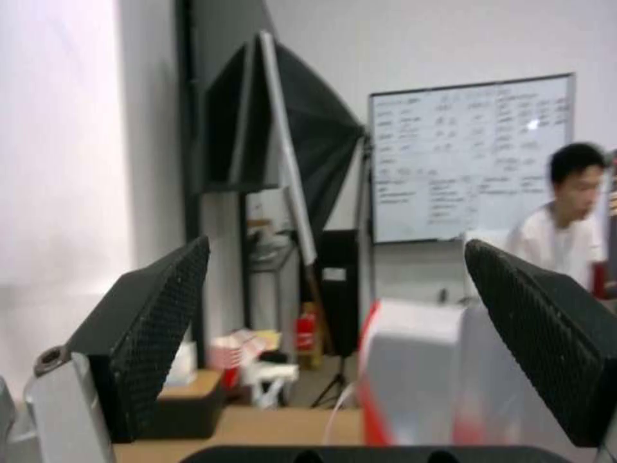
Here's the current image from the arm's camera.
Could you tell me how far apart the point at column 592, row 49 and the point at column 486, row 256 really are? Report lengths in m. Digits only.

3.111

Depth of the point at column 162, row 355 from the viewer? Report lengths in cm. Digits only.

9.2

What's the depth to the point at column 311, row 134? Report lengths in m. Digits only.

1.239

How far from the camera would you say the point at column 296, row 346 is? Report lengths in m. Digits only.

2.529

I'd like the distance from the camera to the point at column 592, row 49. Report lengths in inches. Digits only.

89.3

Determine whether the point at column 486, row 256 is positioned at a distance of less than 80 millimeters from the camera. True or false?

False.

